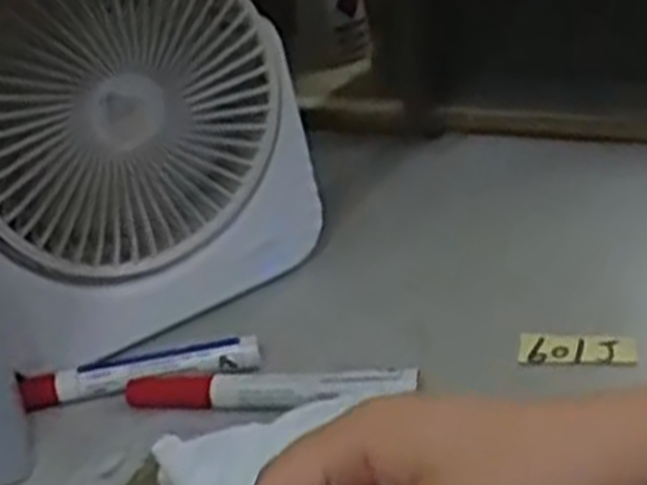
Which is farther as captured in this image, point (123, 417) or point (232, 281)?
point (232, 281)

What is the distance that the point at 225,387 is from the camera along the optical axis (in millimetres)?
537

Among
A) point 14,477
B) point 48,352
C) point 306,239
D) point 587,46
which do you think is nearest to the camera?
point 14,477

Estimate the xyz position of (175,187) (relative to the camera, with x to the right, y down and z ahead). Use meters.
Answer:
(-0.077, -0.029, 0.589)

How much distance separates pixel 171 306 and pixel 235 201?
66mm

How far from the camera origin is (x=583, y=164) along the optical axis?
0.753 metres

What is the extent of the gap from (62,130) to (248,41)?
105 millimetres

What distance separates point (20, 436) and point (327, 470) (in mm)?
218

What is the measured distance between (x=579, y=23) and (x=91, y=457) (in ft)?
1.716

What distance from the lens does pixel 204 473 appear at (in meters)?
0.467

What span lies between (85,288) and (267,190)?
4.35 inches

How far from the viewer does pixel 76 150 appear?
564 mm

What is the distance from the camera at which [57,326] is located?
0.583 meters

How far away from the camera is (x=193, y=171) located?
23.36 inches

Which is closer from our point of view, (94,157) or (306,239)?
(94,157)

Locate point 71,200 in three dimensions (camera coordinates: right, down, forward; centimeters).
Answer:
(-12.8, -2.2, 58.2)

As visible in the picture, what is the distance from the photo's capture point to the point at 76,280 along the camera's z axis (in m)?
0.573

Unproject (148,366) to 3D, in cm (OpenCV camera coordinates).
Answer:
(-8.5, 6.1, 55.8)

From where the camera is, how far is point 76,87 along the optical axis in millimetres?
543

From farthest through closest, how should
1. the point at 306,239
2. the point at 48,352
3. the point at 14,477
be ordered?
the point at 306,239 > the point at 48,352 > the point at 14,477

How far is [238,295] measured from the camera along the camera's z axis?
2.053ft

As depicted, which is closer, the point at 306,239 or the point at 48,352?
the point at 48,352

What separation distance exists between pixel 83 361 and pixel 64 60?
0.158 meters
